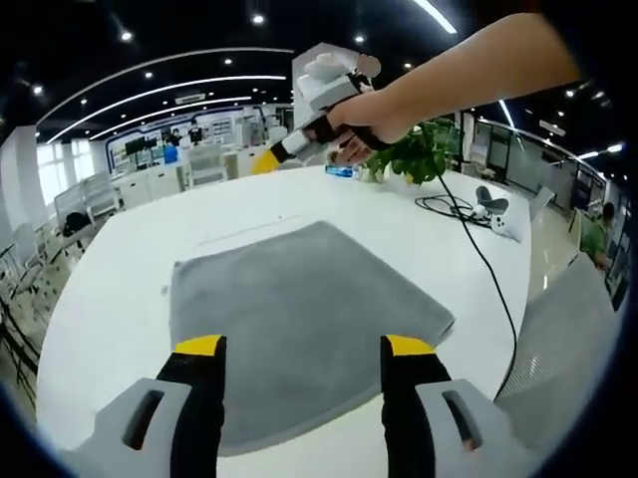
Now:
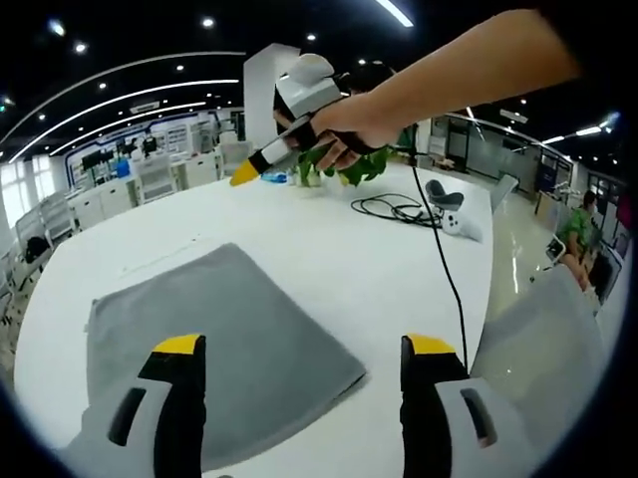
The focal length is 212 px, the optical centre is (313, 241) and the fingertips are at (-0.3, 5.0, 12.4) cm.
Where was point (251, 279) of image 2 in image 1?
[348, 250]
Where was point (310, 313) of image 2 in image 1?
[405, 278]
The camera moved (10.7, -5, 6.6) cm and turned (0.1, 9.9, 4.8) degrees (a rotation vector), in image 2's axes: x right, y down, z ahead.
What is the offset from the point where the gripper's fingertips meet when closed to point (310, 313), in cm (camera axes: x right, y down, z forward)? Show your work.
Same point in image 1: (405, 278)
Lens distortion: too large to triangulate
Depth by eye ≈ 29.2 cm
Right of the camera ≈ -0.4 cm
Down from the camera ≈ 10.3 cm
From the fingertips = (right, down, depth) − fingertips = (-0.4, 10.3, 29.2) − (-0.3, 5.0, 12.4) = (-0.1, 5.3, 16.8) cm
Between the fingers? no
